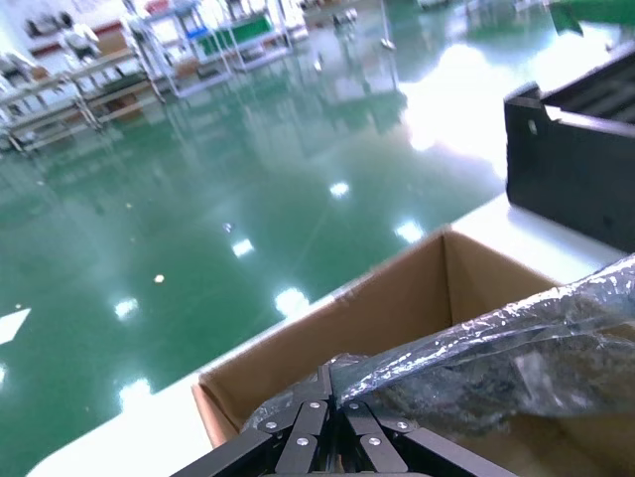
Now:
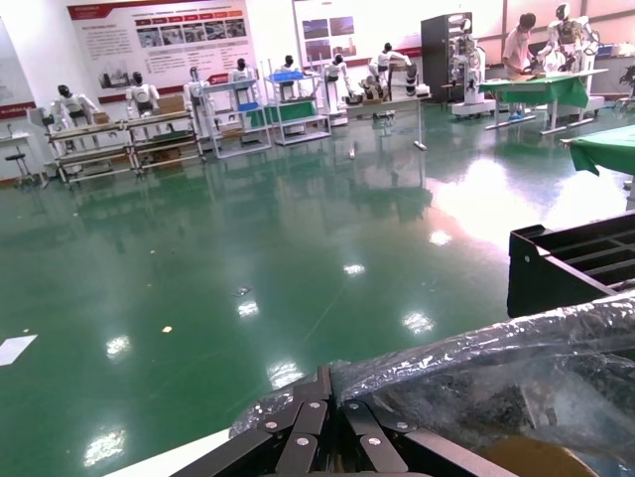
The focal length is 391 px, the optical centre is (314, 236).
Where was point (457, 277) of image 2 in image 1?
[444, 175]
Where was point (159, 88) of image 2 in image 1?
[94, 28]
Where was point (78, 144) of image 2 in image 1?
[24, 107]
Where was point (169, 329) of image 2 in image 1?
[161, 278]
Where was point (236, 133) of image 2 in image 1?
[191, 66]
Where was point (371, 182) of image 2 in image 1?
[342, 94]
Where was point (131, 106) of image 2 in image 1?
[69, 54]
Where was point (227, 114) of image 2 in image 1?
[177, 46]
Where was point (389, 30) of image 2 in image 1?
out of view
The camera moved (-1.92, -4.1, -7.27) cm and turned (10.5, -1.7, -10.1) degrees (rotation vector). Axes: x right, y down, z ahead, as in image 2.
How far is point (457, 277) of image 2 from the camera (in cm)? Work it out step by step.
In image 1: (444, 175)
Lens distortion: small
Corrected for the turn = (444, 175) rotated by (-10.5, 1.7, 10.1) degrees = (459, 271)
Disparity in y = 271 - 277 = -6 px, too small to triangulate
Depth ≈ 216.3 cm
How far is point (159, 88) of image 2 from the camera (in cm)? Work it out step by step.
In image 1: (94, 28)
Lens distortion: small
Corrected for the turn = (94, 28) rotated by (-10.5, 1.7, 10.1) degrees = (156, 84)
Disparity in y = 84 - 88 = -4 px, too small to triangulate
Depth ≈ 672.4 cm
